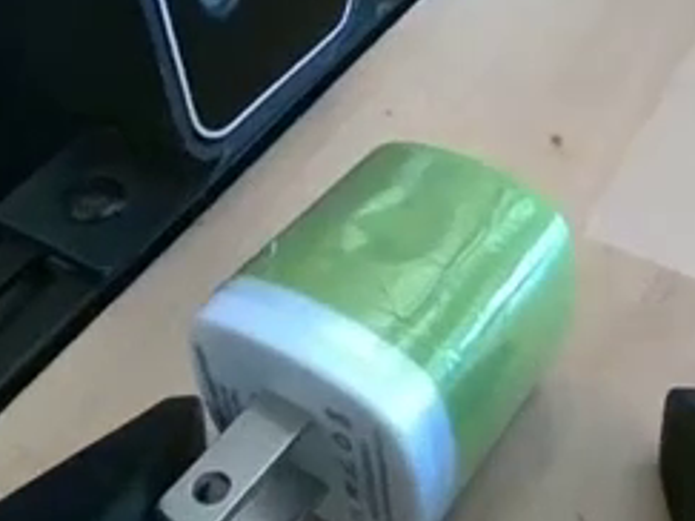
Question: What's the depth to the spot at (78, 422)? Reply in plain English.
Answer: Along the camera's viewing axis, the spot at (78, 422) is 11.2cm out.

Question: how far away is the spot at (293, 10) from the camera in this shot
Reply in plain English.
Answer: The depth of the spot at (293, 10) is 13.4cm.

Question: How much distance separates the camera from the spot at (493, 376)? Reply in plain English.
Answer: The spot at (493, 376) has a depth from the camera of 8.5cm.

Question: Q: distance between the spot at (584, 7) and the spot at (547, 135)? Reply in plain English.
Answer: The distance separating the spot at (584, 7) and the spot at (547, 135) is roughly 3.2cm.

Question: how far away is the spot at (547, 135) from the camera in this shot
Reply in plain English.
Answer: Measured from the camera, the spot at (547, 135) is 13.4cm away.

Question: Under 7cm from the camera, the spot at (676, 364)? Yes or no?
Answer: no

